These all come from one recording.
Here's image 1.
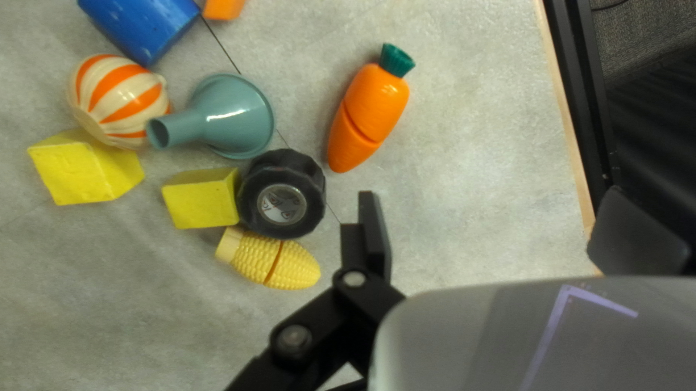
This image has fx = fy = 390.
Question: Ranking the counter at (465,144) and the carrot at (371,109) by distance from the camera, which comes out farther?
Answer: counter

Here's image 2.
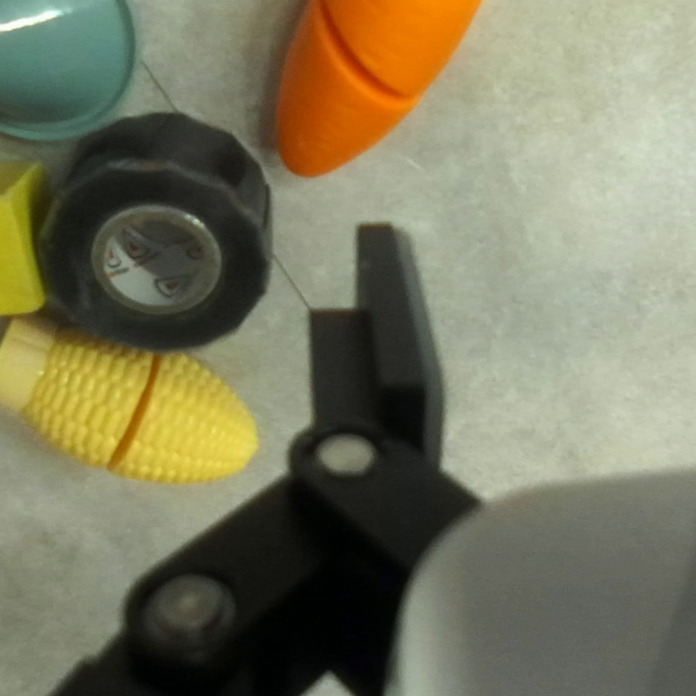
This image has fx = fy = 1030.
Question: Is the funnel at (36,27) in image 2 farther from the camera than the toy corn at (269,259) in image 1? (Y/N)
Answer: N.

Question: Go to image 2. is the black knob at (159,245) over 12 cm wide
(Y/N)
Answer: N.

